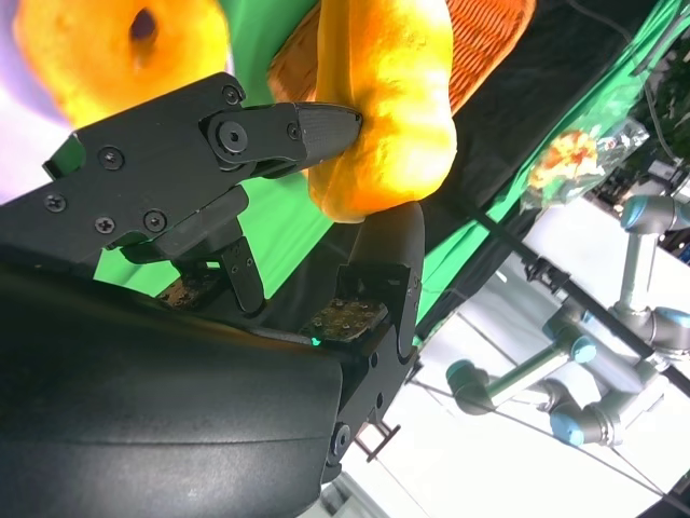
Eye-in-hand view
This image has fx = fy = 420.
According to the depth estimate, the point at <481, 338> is 6 ft from the camera.
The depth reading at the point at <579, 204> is 6 ft.
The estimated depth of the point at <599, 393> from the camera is 5 ft.
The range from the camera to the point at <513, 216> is 3 ft.
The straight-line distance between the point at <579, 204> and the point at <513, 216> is 3 ft.
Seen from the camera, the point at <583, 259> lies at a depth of 6 ft.
